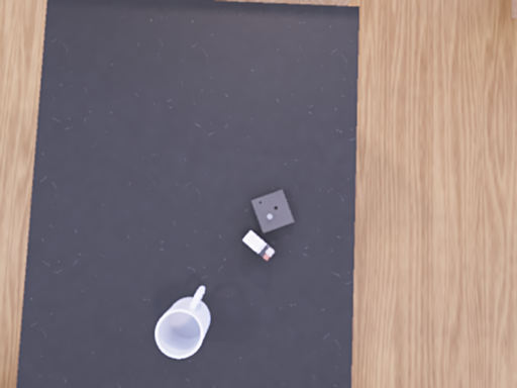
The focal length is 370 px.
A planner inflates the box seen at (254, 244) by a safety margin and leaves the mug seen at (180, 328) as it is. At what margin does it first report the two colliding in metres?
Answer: 0.11 metres
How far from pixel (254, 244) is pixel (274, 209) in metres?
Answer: 0.08 metres
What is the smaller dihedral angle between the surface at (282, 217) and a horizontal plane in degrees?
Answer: 0°
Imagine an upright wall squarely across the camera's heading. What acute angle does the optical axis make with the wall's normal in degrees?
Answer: 86°
